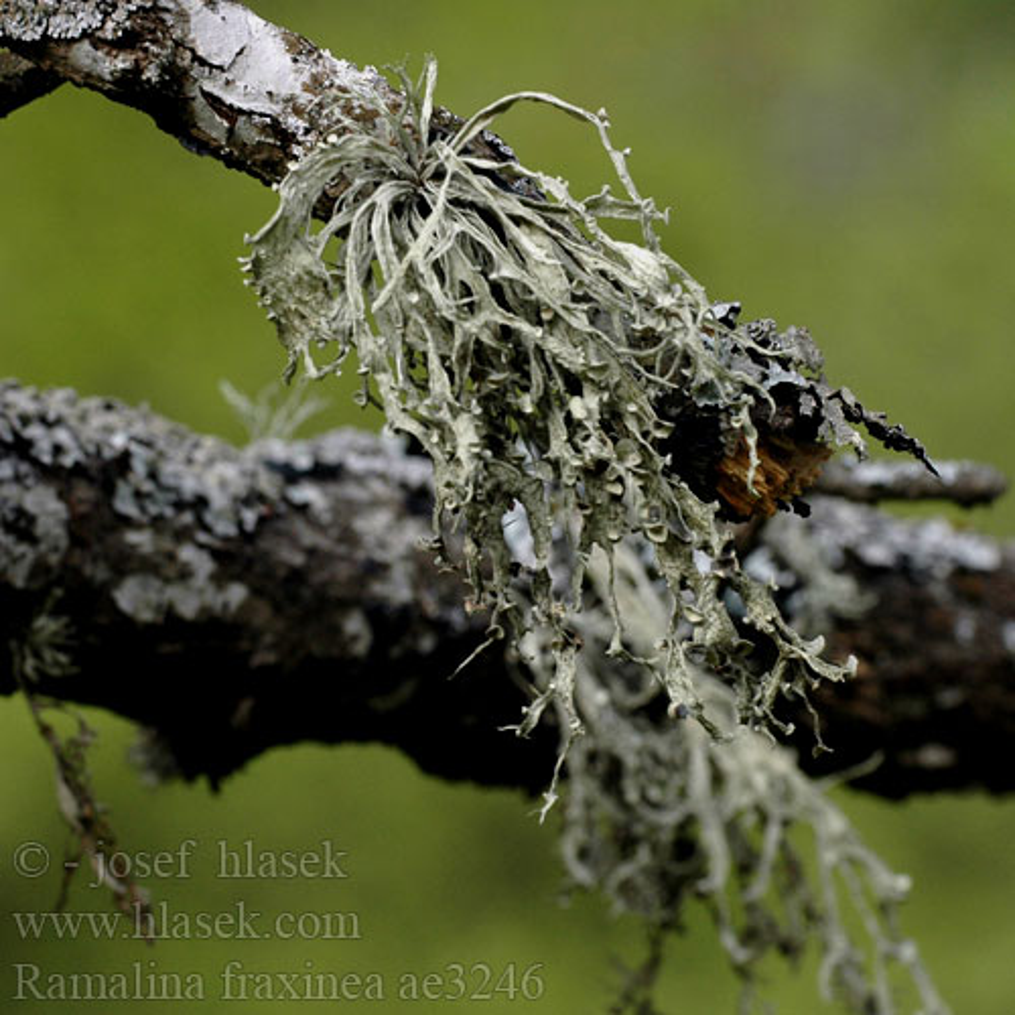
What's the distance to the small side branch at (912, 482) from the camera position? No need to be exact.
30 centimeters.
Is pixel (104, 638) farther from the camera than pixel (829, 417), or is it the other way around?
Pixel (104, 638).
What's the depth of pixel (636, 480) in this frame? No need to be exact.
17 centimeters.
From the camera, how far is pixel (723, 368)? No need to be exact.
16 centimeters.
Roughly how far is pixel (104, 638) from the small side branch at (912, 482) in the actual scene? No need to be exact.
12 centimeters.
